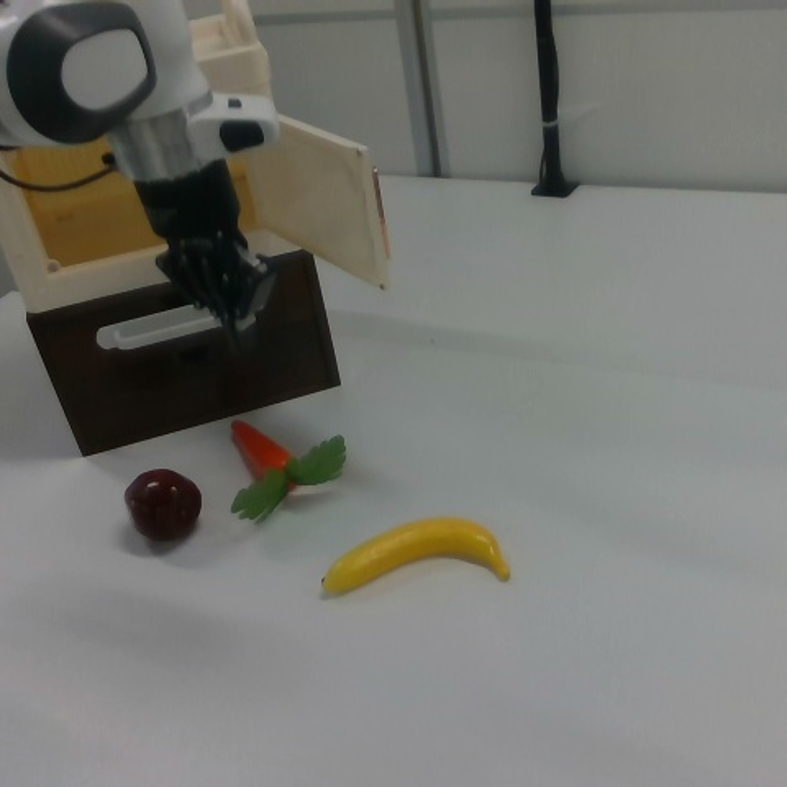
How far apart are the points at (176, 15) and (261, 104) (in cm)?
9.2
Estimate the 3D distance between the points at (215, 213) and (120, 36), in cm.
16.2
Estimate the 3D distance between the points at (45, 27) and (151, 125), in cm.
11.4
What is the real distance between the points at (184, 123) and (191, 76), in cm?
3.6
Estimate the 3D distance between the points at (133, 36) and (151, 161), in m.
0.101
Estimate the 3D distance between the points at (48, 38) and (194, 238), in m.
0.199
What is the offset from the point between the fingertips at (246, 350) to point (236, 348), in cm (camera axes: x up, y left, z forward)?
0.1, 0.6, -1.3
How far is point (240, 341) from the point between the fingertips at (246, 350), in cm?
1.9
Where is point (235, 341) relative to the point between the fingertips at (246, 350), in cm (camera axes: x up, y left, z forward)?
0.7, 0.7, -1.7
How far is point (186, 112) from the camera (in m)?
0.745
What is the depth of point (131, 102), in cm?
69.6
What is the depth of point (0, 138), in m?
0.683
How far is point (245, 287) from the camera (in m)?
0.824
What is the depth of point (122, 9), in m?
0.681
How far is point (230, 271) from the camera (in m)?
0.827
